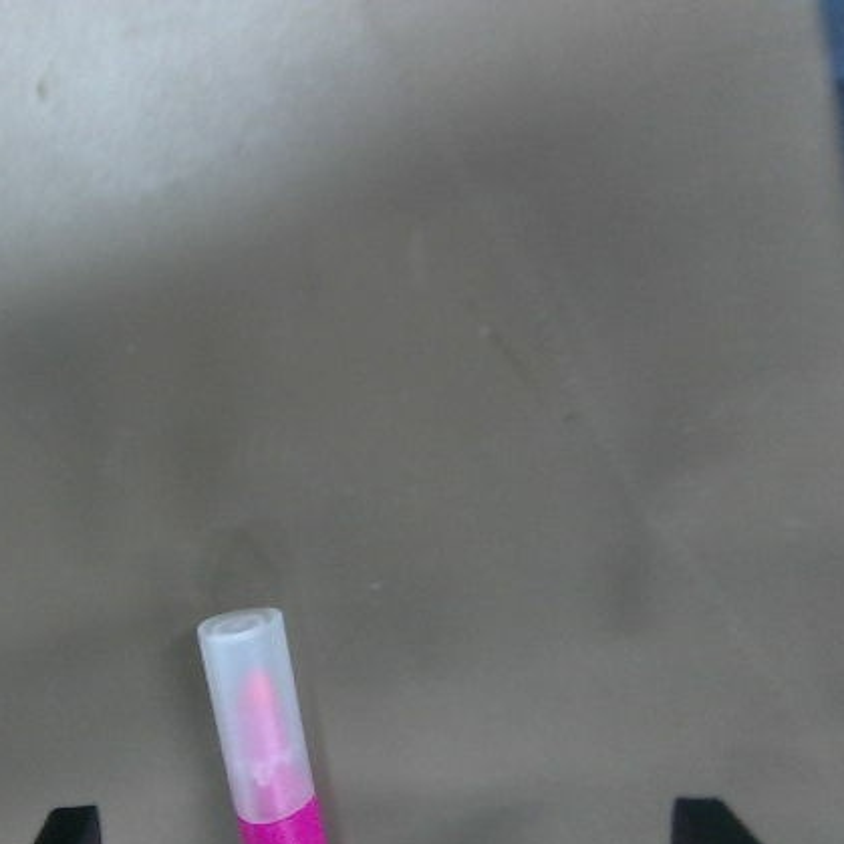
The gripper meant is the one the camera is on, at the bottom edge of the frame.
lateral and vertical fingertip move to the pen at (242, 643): left: 0.024 m, up: 0.029 m
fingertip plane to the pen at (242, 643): 0.008 m
